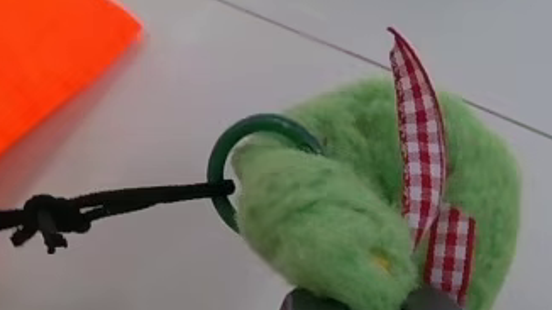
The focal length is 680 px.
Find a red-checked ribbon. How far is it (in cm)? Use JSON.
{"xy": [437, 221], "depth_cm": 10.6}
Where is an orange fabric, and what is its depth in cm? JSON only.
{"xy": [16, 16], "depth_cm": 26.6}
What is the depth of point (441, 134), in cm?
11.2
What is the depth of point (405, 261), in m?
0.09
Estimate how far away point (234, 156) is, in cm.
10.7
